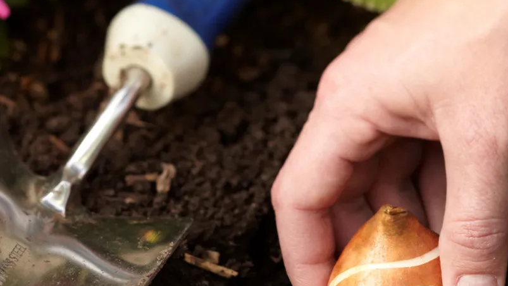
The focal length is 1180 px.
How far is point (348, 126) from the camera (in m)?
0.381
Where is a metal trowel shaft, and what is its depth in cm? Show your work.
Pixel: (96, 138)
Edge pixels: (49, 207), (143, 69)
Apparent span = √((143 - 49)² + (207 - 69)²) = 167 px
True span ≈ 5.8 cm
Distance = focal length · true span / apparent span = 1180 · 5.8 / 167 = 41.0 cm
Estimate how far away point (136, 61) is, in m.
0.436
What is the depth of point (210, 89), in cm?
48.4
